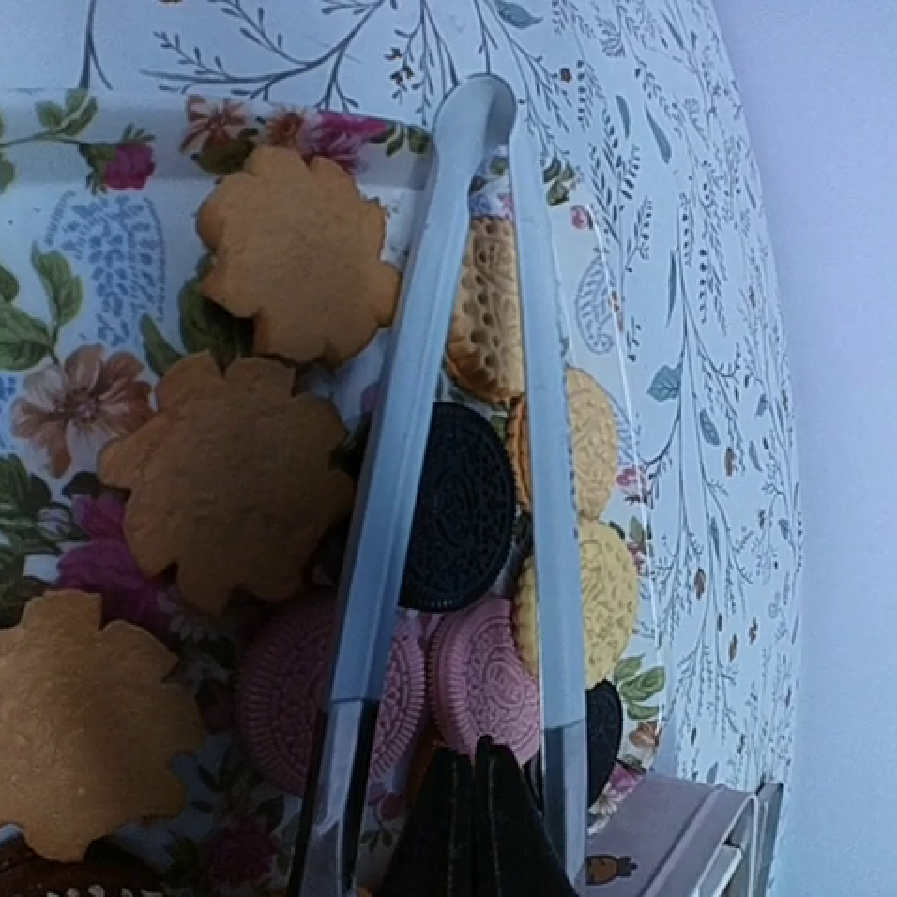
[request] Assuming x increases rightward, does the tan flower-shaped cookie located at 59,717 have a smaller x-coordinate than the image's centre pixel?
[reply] Yes
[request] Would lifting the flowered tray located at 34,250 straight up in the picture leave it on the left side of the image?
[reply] Yes
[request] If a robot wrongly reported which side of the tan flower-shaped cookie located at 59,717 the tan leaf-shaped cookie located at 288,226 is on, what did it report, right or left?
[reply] Left
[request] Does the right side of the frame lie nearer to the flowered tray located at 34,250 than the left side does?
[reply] No
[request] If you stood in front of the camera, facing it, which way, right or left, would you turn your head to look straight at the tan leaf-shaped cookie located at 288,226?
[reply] Right
